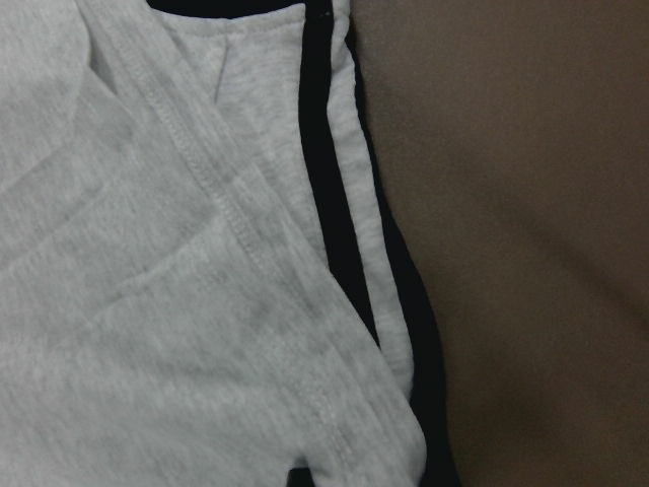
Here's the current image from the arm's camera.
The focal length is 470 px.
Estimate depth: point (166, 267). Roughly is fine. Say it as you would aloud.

one hundred seventy-four millimetres

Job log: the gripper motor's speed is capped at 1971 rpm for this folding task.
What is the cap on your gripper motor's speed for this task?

1971 rpm

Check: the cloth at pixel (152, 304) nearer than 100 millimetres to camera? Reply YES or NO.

NO

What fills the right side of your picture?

A plain brown surface

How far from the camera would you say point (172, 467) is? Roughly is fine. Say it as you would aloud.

one hundred sixty-two millimetres

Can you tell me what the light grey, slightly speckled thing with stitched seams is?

It is a piece of soft fabric, probably a garment.

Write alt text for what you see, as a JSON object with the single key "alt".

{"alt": "Light grey fabric with black stripes and trim lying on a brown surface"}

